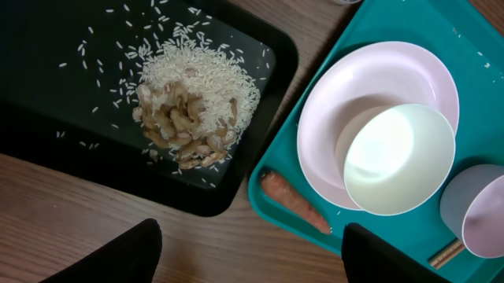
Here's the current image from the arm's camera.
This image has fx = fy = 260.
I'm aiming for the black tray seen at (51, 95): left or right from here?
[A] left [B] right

A

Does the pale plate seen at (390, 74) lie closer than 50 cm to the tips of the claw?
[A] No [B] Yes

B

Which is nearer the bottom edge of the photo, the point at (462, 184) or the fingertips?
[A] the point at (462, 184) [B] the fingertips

B

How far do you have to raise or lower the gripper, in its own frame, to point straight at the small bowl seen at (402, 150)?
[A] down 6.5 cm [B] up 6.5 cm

A

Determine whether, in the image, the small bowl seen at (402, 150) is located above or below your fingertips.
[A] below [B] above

B

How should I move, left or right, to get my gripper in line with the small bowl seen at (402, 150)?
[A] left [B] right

B

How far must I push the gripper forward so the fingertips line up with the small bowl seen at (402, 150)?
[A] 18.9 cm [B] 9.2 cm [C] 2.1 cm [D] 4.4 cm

A

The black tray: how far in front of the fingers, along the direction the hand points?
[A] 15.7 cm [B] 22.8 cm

A

